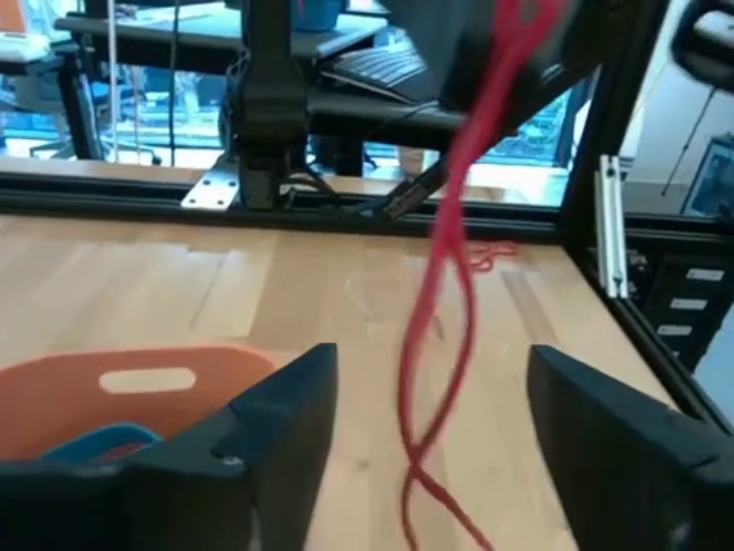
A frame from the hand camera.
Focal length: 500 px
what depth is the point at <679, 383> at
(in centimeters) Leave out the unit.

37.2

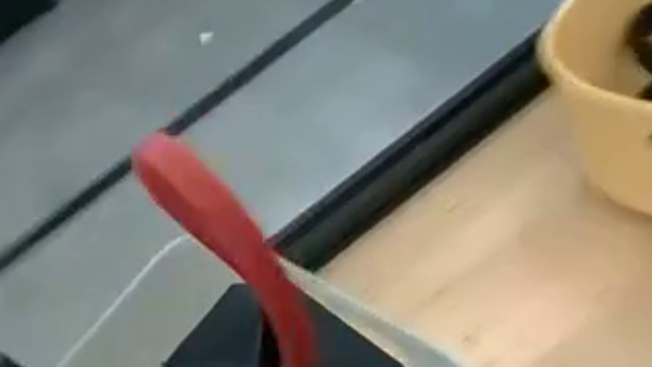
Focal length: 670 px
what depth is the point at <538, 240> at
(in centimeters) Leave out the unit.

31.4

